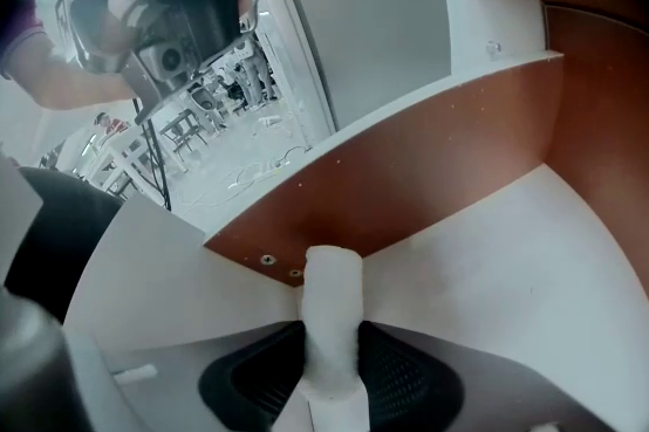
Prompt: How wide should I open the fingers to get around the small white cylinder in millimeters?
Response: 34 mm

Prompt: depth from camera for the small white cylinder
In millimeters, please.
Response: 99 mm

